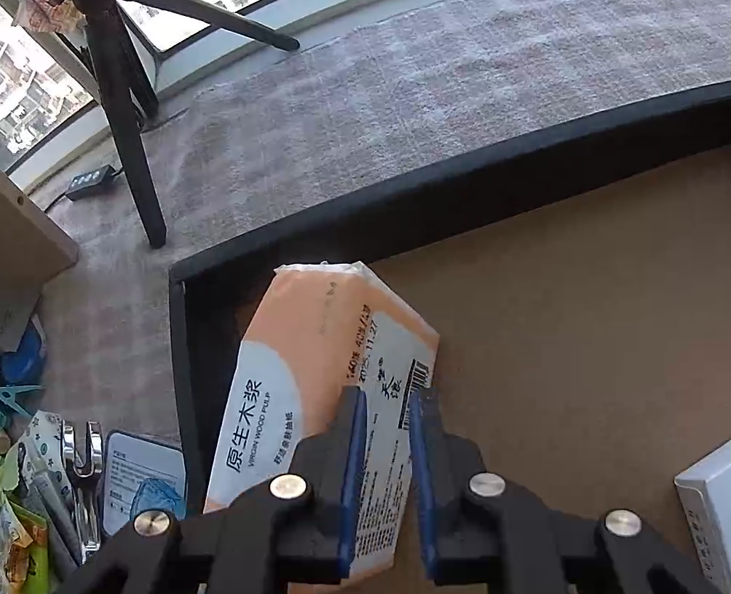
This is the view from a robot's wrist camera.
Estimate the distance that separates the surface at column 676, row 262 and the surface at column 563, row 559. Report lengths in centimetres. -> 18.6cm.
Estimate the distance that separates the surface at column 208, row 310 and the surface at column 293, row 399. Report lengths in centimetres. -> 11.4cm.
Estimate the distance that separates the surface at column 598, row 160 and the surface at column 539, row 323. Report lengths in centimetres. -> 8.6cm.
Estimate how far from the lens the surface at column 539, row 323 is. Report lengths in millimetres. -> 200mm.
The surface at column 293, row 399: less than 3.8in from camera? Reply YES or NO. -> NO.
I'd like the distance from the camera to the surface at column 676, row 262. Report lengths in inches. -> 7.3in.
